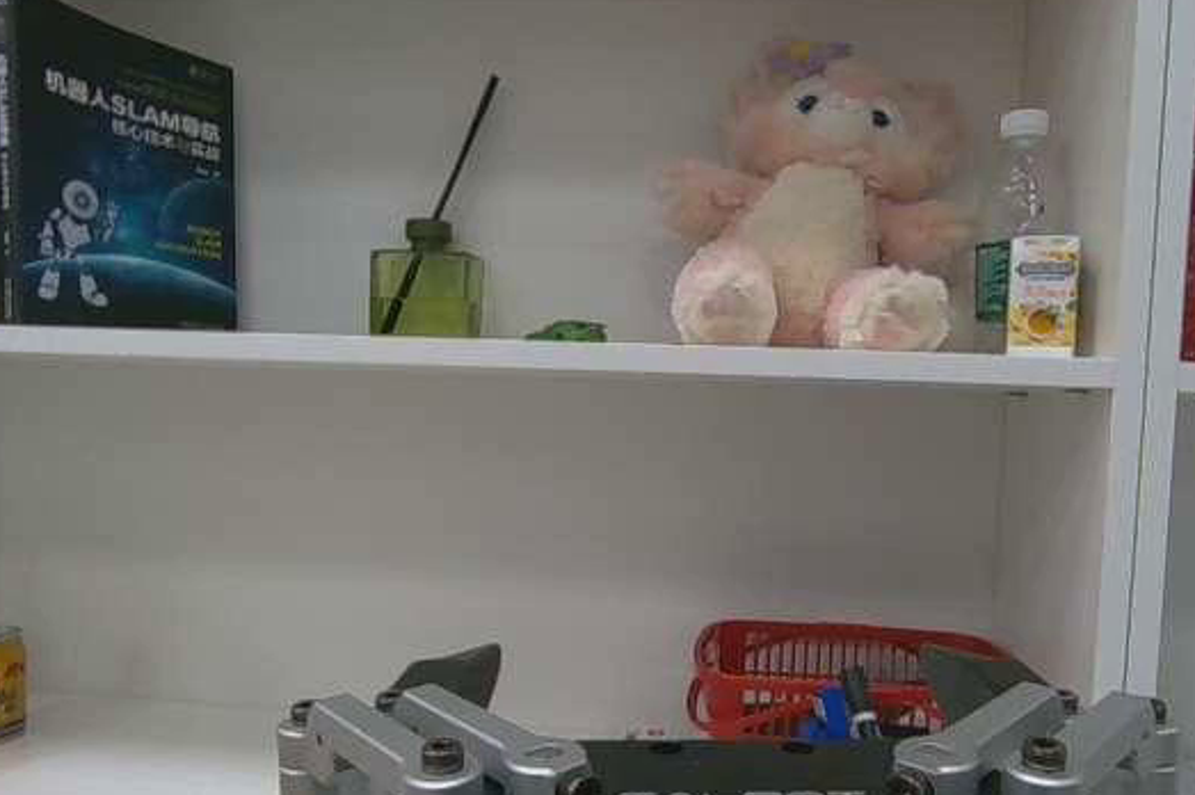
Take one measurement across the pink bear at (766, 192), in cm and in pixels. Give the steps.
Actual size: about 20.6 cm
Edge pixels: (667, 190), (923, 197)
Size in the image = sqrt((923 - 667)^2 + (197 - 190)^2) = 256 px
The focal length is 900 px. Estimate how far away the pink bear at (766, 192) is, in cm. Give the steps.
Distance = focal length * actual size / size in the image = 900 * 20.6 / 256 = 72.4 cm
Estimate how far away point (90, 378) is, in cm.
84.2
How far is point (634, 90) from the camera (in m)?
0.802
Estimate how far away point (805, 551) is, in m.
0.809
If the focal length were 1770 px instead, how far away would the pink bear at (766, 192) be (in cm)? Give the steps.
Distance = focal length * actual size / size in the image = 1770 * 20.6 / 256 = 142.4 cm
